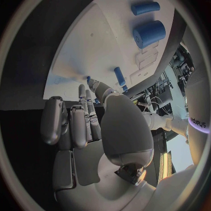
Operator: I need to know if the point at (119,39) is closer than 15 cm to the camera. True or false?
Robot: True.
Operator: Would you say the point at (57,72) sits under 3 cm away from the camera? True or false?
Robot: False.
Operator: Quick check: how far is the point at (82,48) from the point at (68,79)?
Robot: roughly 7.8 cm
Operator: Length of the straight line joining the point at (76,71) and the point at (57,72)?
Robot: Looks like 4.0 cm.
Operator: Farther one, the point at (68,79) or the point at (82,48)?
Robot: It would be the point at (68,79).
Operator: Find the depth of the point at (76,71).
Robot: About 11.2 cm from the camera.
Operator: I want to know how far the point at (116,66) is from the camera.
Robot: 15.3 cm or so.
